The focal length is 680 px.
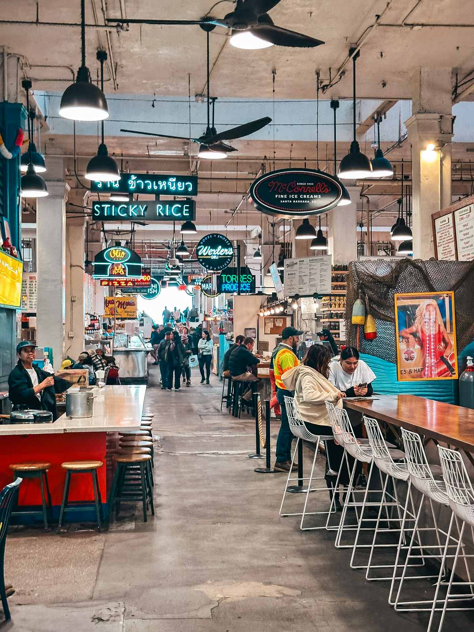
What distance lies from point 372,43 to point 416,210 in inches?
86.5

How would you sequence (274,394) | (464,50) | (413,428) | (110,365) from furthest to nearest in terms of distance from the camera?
(110,365)
(274,394)
(464,50)
(413,428)

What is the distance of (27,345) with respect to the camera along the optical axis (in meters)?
7.25

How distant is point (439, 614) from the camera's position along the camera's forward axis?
4.25m

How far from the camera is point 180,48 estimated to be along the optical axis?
8.41m

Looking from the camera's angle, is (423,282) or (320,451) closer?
(423,282)

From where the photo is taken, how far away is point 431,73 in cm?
912

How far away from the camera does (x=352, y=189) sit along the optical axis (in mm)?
15195

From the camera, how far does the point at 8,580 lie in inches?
190

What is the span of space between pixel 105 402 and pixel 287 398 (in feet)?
6.98

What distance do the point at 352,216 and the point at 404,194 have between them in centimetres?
333

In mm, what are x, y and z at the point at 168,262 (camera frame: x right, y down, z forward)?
(-2591, -2035, 25688)

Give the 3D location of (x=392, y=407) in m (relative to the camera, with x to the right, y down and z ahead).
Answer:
(1.36, 0.79, 5.88)

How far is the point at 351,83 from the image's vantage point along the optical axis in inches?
391

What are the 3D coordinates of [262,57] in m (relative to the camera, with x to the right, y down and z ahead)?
(0.32, -3.33, 8.68)

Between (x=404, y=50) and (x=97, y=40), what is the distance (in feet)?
12.5

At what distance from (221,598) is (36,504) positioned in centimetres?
245

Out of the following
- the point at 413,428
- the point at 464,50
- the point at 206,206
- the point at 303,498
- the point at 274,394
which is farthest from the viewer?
the point at 206,206

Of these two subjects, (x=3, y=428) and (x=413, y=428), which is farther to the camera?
(x=3, y=428)

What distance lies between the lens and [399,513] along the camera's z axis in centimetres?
564

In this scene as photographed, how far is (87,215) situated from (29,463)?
437 inches

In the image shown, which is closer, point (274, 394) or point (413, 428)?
point (413, 428)

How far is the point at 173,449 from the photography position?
32.7 feet
